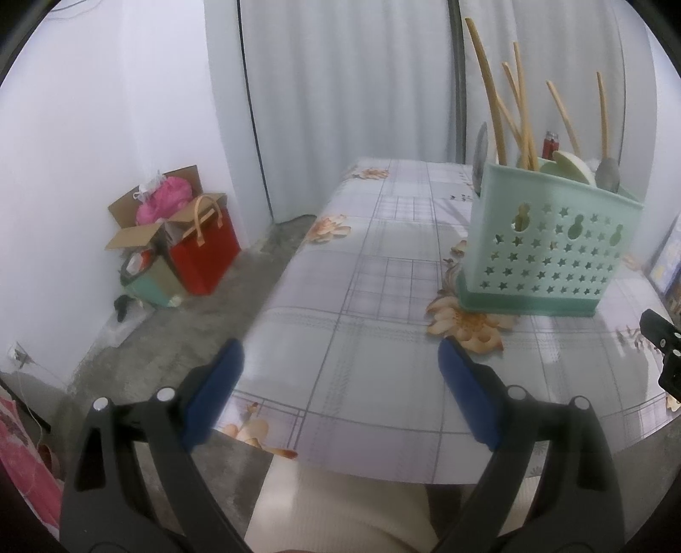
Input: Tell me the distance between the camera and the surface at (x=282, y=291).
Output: around 28.1 cm
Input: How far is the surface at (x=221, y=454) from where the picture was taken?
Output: around 52.2 cm
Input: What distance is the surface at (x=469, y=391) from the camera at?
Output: around 7.7 cm
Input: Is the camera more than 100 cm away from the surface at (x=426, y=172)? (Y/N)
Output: N
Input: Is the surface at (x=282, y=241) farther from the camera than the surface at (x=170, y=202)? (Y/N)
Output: Y
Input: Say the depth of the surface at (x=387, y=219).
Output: around 38.9 cm
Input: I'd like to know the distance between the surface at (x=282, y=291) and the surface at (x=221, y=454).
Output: around 59.3 cm
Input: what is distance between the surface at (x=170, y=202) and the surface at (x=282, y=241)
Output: around 60.3 cm
